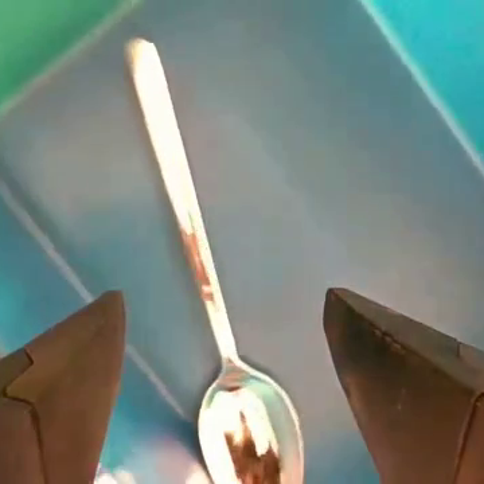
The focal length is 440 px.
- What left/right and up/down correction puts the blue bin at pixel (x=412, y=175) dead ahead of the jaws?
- right by 82 millimeters and up by 16 millimeters
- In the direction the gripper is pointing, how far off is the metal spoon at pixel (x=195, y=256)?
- about 77 millimeters
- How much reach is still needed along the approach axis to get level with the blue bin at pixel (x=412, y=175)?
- about 86 millimeters
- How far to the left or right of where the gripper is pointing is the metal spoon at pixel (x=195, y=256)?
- left by 9 millimeters
